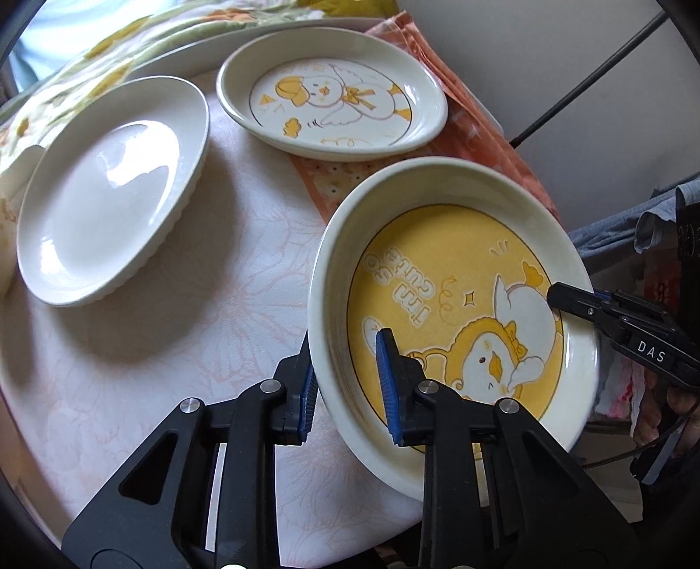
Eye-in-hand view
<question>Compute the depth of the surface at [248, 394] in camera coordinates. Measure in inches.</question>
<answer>2.9 inches</answer>
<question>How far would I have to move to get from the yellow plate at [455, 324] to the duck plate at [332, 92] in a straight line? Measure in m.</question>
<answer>0.205 metres</answer>
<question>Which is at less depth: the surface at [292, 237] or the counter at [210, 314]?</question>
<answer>the counter at [210, 314]</answer>
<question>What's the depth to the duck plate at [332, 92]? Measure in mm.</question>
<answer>197 millimetres</answer>
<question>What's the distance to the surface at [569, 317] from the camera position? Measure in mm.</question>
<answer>146 millimetres</answer>
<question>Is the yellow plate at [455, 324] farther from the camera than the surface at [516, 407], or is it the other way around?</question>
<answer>the yellow plate at [455, 324]</answer>
